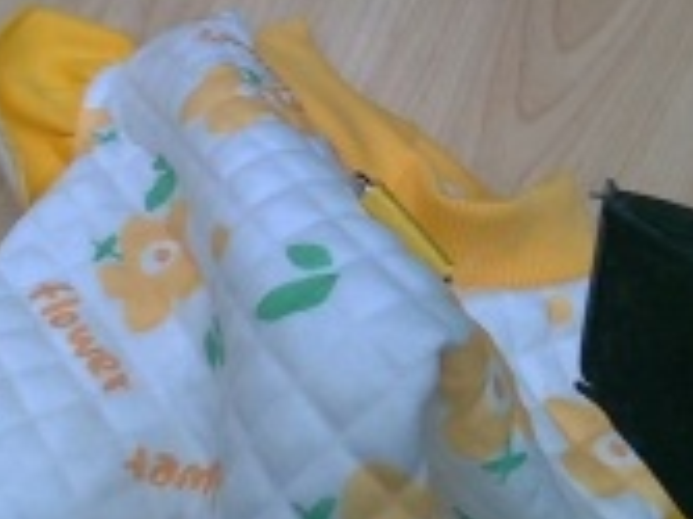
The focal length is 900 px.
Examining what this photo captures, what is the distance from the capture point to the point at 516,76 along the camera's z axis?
0.881 ft

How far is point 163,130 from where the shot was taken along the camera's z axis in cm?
18.7

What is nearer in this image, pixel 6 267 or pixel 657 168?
pixel 6 267

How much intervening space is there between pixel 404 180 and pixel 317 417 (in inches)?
4.10

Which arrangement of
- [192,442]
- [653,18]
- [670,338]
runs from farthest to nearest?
1. [653,18]
2. [192,442]
3. [670,338]

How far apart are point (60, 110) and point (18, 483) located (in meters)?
0.107

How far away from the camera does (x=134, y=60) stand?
0.206 meters

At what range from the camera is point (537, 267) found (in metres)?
0.239

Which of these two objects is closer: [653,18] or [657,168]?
[657,168]

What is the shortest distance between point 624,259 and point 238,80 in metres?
0.105

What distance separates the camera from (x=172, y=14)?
261 millimetres

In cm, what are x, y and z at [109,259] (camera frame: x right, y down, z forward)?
(-5.0, 0.0, 18.4)

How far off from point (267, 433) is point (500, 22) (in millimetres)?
174

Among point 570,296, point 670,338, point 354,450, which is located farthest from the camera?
point 570,296

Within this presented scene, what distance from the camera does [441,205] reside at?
0.765ft

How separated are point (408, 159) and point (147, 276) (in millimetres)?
83

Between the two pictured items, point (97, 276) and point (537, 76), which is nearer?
point (97, 276)

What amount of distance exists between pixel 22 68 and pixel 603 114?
163 mm

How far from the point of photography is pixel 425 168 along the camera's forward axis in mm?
236

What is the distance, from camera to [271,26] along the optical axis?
0.840 ft

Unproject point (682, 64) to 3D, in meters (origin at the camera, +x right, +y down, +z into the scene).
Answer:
(0.096, -0.057, 0.278)

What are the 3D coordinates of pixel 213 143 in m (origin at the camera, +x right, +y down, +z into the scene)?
(-0.026, -0.022, 0.171)

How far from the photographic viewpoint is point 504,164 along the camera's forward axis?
0.841 ft
